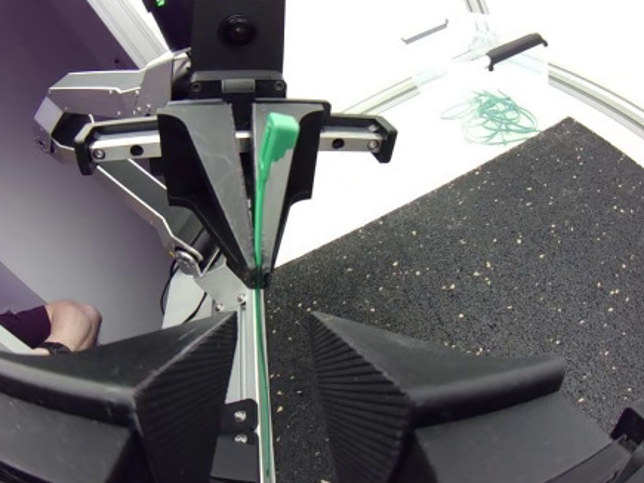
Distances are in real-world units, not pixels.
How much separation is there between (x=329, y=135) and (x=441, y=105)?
1.601 feet

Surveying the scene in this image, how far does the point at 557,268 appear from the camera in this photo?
304 mm

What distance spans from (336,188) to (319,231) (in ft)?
0.349

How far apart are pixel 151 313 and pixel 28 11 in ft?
7.291

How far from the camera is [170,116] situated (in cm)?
12.6

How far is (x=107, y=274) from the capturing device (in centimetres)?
137.1

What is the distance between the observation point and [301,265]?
50.0 cm

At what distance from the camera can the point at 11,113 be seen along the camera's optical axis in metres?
1.006

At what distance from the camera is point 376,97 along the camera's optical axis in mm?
730

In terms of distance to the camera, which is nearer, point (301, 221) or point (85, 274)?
point (301, 221)

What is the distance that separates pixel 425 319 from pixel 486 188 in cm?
21.0

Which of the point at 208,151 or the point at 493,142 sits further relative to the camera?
the point at 493,142

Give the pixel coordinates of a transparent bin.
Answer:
[483, 70]

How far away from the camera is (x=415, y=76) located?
0.571 meters

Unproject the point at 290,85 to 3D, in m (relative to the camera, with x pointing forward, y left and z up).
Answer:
(0.711, 0.064, 0.357)

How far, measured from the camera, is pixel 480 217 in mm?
404

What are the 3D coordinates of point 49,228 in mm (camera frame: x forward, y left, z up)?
(1110, 1171, 46)

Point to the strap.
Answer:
[259, 350]
